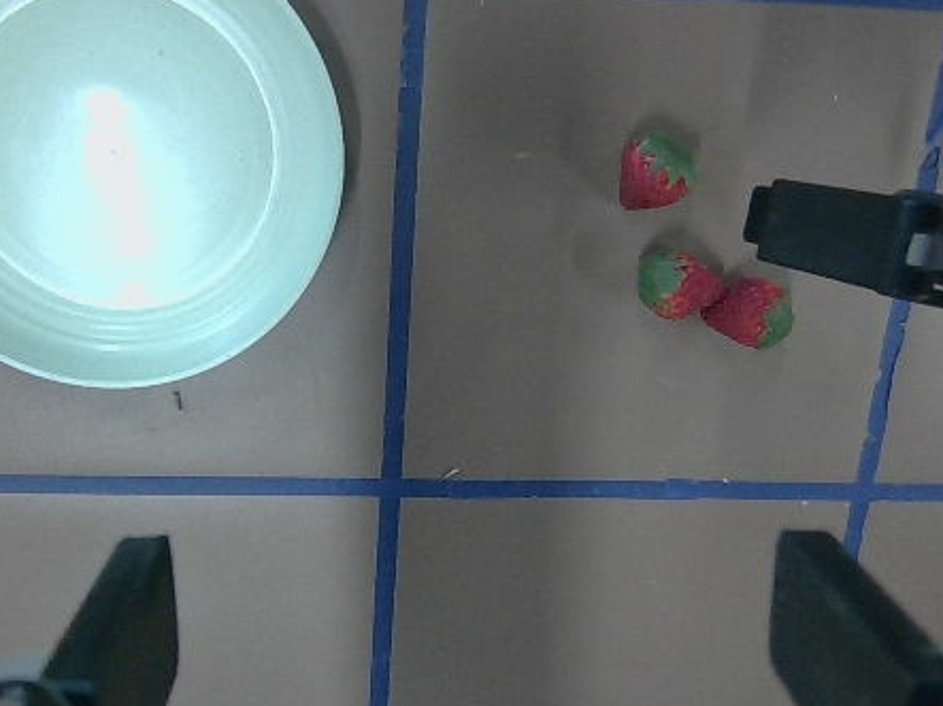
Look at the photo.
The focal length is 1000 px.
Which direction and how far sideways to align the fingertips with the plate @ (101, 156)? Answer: 14.4 cm left
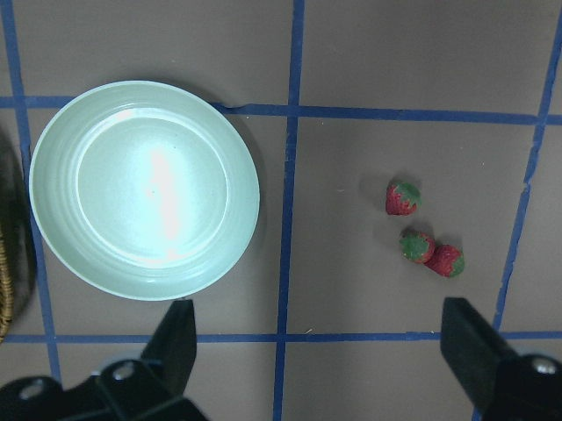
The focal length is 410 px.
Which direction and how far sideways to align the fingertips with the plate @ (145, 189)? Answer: 14.7 cm left
